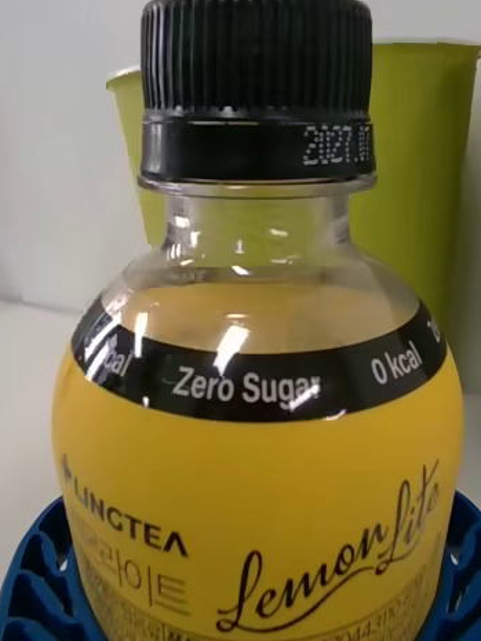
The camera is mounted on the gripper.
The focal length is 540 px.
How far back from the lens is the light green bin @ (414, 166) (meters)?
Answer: 0.231 m.
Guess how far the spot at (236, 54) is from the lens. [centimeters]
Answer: 7.6 cm.
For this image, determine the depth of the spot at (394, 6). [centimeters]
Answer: 33.3 cm.
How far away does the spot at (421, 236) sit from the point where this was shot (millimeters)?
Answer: 250 mm.
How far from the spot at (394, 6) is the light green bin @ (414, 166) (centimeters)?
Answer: 17.1 cm.
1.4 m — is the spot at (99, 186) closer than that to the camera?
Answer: Yes.
